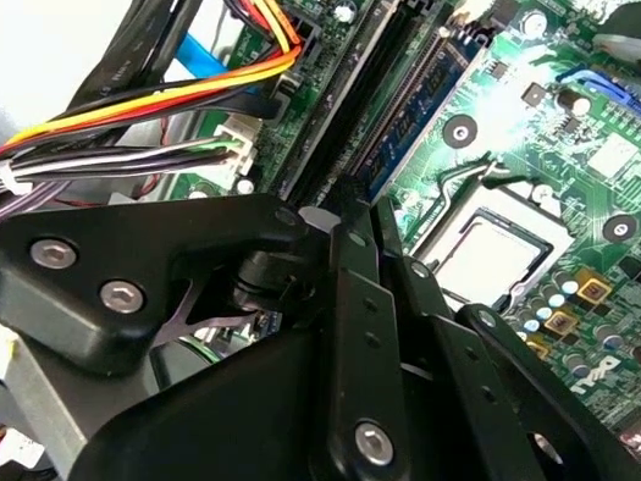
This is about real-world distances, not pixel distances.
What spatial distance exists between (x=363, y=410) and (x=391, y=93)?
0.381ft

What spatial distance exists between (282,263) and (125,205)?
0.037 meters

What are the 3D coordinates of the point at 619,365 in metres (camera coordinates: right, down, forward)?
(0.135, 0.057, 0.218)

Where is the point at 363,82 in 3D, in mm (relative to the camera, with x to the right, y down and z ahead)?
(14, -51, 155)

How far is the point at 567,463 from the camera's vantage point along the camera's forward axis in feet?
0.310

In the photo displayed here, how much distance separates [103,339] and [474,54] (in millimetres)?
127

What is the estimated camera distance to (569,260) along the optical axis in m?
0.192

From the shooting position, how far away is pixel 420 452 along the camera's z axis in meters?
0.078

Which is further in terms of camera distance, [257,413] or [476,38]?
[476,38]

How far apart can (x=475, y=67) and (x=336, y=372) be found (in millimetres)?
123

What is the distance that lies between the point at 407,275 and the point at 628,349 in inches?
5.79

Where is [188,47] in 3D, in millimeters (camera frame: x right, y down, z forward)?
(-34, -50, 123)

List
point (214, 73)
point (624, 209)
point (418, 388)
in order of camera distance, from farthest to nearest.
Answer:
point (624, 209) > point (214, 73) > point (418, 388)

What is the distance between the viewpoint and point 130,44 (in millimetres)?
108

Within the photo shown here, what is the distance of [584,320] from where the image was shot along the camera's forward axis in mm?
206

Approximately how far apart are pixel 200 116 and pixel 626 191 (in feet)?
0.511

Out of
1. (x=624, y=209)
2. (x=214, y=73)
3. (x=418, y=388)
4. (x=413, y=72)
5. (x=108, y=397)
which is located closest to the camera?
(x=108, y=397)

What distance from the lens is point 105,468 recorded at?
54 millimetres

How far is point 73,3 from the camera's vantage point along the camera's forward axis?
16.9cm

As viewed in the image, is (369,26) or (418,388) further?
(369,26)

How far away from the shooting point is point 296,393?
0.252 ft

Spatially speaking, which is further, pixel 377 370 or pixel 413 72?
pixel 413 72

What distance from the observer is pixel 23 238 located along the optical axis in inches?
2.93
